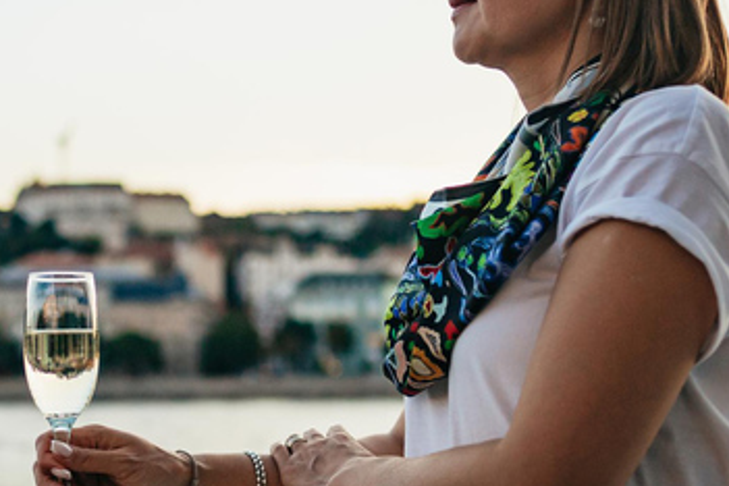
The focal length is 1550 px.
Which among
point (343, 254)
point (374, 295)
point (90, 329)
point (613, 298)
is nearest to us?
point (613, 298)

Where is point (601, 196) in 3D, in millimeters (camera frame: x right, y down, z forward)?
(126, -25, 835)

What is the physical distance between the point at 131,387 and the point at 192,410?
3.74 metres

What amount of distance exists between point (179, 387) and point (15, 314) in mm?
11984

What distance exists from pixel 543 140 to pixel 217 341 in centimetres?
6135

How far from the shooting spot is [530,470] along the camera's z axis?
0.84 meters

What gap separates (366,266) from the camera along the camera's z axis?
7641 cm

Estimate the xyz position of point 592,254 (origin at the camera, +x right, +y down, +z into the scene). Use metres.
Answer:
(0.12, 0.01, 0.82)

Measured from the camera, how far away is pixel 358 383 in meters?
54.3

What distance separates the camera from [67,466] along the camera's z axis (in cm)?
112

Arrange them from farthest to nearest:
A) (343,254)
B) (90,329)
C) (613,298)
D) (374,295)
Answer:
(343,254), (374,295), (90,329), (613,298)

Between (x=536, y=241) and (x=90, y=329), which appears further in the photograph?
(x=90, y=329)

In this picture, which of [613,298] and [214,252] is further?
[214,252]

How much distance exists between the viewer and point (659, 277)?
809 millimetres

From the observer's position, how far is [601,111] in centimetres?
90

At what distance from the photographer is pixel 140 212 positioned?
75975 millimetres

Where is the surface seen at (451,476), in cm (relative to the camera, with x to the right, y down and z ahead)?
(5, 13, 90)

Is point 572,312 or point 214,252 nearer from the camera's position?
point 572,312

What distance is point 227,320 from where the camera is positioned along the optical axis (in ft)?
210

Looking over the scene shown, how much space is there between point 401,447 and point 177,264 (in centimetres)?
7020

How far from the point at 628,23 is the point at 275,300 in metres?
73.0

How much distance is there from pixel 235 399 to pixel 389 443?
55.9m

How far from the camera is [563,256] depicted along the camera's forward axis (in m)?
0.85
